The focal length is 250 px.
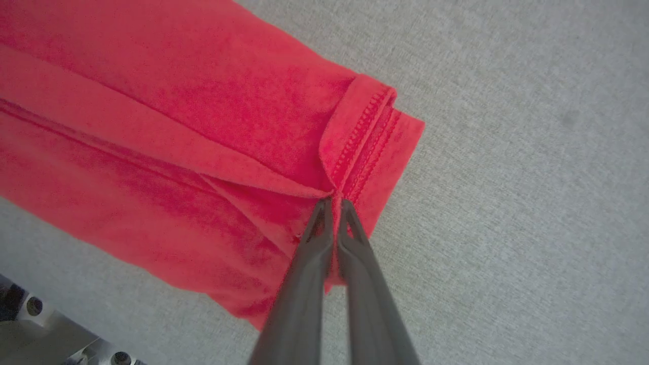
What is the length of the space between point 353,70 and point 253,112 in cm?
5.5

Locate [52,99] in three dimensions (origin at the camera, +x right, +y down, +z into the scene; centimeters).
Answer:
(-12.9, -3.9, 11.1)

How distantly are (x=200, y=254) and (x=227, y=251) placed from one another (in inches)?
0.55

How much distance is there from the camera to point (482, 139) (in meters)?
0.131

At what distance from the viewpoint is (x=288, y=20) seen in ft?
0.411

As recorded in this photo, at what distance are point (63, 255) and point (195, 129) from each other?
0.097 metres

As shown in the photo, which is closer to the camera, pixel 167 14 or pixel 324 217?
pixel 324 217

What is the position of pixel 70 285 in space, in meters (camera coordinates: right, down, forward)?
(-0.134, 0.055, 0.124)

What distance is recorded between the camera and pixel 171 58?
0.118 meters

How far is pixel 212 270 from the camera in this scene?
122mm

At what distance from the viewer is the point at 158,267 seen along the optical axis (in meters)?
0.121

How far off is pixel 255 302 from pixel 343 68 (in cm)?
12.3

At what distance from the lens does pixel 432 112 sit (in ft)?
0.425

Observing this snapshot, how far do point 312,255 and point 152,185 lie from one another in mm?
92

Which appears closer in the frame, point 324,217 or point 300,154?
point 324,217

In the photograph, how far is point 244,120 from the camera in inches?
4.75

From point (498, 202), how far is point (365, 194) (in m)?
0.075

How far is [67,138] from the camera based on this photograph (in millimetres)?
114

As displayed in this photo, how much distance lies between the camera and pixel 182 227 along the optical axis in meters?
0.119

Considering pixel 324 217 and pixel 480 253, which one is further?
pixel 480 253

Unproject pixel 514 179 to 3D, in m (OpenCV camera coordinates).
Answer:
(0.102, -0.001, 0.132)
